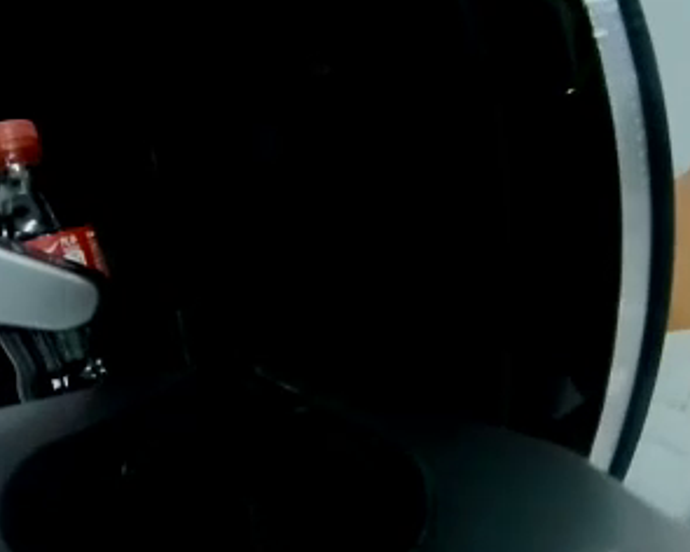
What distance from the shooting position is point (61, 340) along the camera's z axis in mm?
121

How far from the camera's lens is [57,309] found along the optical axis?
0.097 meters

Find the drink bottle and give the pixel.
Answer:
(15, 188)

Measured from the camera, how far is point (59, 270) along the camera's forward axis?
95mm

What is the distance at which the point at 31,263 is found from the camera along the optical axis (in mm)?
87

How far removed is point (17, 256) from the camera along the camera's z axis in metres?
0.084

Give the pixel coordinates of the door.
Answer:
(585, 80)
